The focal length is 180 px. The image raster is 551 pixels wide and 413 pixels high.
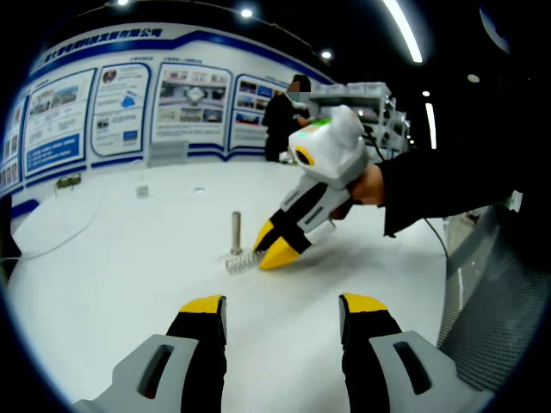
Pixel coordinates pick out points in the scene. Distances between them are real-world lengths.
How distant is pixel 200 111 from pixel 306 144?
2183 mm

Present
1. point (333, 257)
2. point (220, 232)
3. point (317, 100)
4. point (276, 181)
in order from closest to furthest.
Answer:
point (333, 257) → point (220, 232) → point (276, 181) → point (317, 100)

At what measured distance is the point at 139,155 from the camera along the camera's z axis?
1527mm

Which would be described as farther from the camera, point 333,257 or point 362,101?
point 362,101

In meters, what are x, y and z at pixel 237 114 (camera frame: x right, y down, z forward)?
(-0.550, -1.245, 2.106)

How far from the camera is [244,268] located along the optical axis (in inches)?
8.43

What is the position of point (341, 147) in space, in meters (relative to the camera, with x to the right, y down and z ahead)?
(0.062, -0.063, 0.167)

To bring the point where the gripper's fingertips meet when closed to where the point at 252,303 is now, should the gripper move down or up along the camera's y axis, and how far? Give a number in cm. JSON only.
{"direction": "down", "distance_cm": 3.4}

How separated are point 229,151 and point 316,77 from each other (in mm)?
2147

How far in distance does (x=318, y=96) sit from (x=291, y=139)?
2799mm

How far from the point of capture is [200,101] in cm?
172.9

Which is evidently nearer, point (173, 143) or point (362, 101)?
point (173, 143)

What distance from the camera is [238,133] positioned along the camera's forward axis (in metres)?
2.231

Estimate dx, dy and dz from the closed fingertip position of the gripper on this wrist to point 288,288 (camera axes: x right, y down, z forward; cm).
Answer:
(0.7, 2.9, 7.4)

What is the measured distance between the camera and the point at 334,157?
6.61 inches

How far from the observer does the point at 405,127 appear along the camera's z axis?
90.50 inches

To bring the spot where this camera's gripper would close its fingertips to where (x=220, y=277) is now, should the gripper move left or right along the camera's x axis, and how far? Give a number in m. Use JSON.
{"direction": "left", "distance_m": 0.071}

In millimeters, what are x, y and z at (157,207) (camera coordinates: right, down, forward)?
(-273, -6, 342)

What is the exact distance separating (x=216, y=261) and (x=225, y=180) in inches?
18.67

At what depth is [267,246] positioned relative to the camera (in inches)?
9.37

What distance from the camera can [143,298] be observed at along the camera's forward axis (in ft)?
0.438

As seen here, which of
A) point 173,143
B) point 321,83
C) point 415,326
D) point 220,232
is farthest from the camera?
point 321,83

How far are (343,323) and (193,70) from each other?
7.996 ft

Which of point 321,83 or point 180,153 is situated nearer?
point 180,153

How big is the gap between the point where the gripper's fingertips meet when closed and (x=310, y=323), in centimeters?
6.3

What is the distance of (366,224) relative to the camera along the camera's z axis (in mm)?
394

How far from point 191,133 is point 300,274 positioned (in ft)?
7.145
